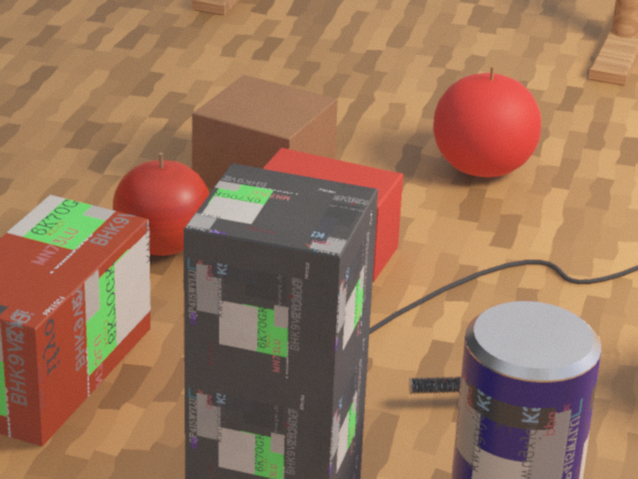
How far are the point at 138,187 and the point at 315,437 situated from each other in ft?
1.136

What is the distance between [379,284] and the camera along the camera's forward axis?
3.535 feet

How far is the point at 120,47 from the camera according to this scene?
1.374 m

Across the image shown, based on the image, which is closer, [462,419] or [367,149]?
[462,419]

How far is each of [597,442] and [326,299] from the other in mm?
281

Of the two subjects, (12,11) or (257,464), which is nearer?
(257,464)

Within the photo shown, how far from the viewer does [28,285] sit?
0.918m

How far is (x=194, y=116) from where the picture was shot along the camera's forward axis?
1154 mm

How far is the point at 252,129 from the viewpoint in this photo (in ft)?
3.729

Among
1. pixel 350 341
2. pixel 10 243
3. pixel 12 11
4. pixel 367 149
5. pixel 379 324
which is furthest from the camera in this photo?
pixel 12 11

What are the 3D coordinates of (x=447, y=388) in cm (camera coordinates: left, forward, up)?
(-7.3, 96.3, -8.5)

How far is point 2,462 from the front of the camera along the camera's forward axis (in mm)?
910

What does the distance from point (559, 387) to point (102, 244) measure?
0.295 metres

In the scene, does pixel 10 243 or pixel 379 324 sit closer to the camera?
pixel 10 243

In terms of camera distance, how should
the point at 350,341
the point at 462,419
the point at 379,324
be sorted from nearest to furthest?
the point at 350,341 < the point at 462,419 < the point at 379,324

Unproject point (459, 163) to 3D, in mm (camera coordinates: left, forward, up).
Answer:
(-98, 1184, 54)

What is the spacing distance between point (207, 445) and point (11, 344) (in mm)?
161

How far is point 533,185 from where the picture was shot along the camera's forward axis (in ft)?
3.932

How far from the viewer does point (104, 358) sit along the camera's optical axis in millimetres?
971

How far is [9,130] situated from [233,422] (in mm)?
531

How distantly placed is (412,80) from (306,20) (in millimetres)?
140

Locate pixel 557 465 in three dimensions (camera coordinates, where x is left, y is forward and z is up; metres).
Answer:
(-0.116, 0.820, -0.110)

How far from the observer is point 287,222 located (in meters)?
0.736
